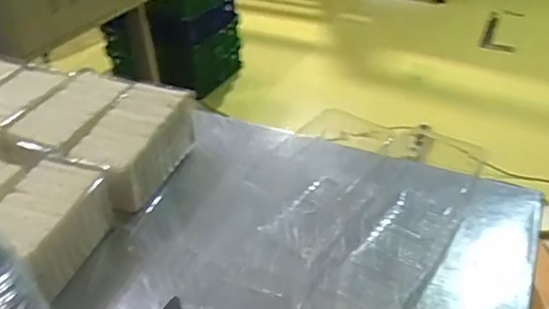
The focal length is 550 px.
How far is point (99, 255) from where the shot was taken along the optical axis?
0.723 m

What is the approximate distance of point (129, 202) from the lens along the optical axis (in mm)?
781

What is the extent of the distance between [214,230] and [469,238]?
34.4cm

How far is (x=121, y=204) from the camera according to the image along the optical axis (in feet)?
2.539

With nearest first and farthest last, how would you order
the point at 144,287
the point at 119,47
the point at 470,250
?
1. the point at 144,287
2. the point at 470,250
3. the point at 119,47

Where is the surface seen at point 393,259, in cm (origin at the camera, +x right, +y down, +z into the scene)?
(14.8, 13.0, 68.0)

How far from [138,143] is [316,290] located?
31.5 centimetres

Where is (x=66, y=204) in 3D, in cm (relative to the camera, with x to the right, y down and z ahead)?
(-25.3, 6.0, 66.6)

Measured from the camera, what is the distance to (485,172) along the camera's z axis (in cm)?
229.4

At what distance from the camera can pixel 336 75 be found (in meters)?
2.611

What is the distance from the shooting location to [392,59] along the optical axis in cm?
245.7

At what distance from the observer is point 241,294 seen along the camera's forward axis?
0.682 meters

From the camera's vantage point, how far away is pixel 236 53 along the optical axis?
287.9 centimetres

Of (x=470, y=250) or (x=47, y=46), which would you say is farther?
(x=47, y=46)

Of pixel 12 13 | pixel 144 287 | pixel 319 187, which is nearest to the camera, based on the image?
pixel 144 287

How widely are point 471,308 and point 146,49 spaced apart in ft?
6.619

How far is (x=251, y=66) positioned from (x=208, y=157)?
199.3 cm

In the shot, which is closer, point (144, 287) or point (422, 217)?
point (144, 287)

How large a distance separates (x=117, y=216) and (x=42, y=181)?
122 millimetres

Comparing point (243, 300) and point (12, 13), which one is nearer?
point (243, 300)

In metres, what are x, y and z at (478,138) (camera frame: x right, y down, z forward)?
(0.842, -0.065, 2.256)

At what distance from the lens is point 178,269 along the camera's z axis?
2.272 feet
